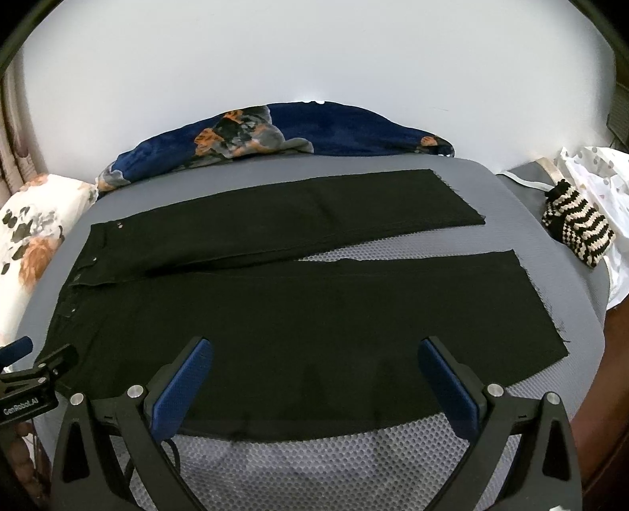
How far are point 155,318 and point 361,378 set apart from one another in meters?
0.235

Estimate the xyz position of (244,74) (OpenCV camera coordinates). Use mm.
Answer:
(-175, -463, 482)

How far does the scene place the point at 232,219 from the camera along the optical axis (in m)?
0.362

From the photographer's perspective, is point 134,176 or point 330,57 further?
point 134,176

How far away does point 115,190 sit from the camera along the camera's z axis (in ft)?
1.784

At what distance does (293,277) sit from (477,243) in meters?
0.266

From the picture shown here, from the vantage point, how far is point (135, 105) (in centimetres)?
48.2

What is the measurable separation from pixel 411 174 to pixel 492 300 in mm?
316

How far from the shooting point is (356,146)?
519mm

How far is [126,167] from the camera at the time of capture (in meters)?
0.509

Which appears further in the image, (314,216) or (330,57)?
(330,57)

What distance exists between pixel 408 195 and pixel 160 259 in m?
0.405

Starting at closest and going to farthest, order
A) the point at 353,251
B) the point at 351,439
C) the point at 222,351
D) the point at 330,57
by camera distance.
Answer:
the point at 351,439 → the point at 222,351 → the point at 353,251 → the point at 330,57

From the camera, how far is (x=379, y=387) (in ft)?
0.580

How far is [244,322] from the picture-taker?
9.25 inches

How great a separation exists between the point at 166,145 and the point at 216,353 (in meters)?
0.556

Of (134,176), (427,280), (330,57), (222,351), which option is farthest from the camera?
(134,176)

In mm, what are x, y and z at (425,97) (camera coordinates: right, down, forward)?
(298, -429, 514)

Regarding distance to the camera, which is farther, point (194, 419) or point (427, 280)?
point (427, 280)

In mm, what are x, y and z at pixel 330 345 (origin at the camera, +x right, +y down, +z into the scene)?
(14, 82, 212)

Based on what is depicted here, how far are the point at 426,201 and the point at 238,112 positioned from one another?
46.4cm

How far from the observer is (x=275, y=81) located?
502 millimetres

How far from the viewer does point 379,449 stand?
0.136 m
